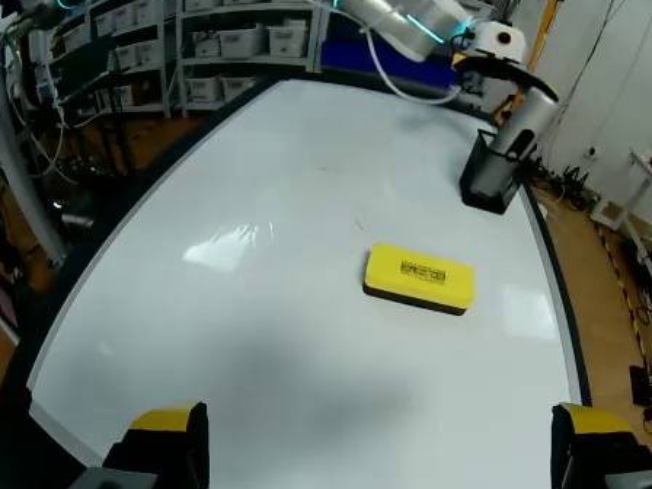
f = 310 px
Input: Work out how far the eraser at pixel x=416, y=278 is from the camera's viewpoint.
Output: 27.9 cm
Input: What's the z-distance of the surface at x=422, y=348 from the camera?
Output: 25.7 cm
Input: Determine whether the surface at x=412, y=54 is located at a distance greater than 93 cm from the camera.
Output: No
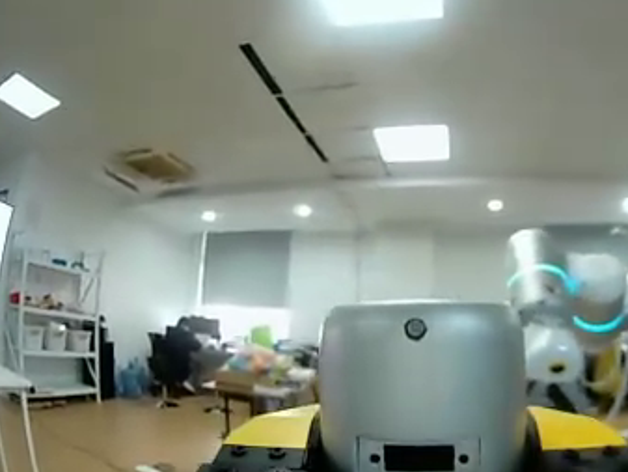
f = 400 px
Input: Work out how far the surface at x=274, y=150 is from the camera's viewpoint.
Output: 362.7 cm
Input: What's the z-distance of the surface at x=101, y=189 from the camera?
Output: 467.5 cm
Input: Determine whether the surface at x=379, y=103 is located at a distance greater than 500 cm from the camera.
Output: No
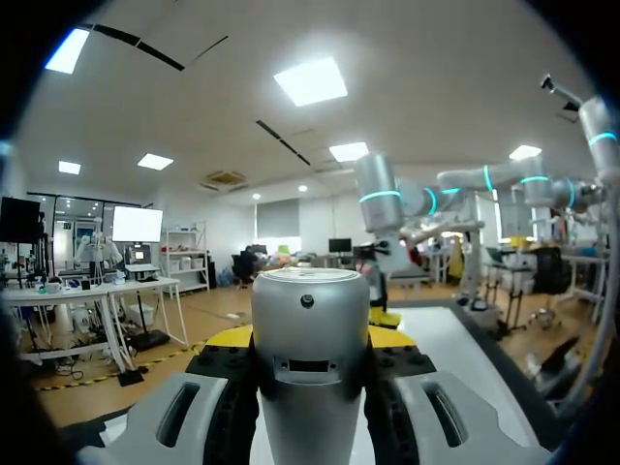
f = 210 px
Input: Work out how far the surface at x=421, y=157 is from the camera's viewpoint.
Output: 335.4 cm
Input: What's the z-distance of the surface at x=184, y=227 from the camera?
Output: 435.5 cm
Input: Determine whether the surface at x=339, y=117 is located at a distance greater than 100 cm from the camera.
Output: Yes
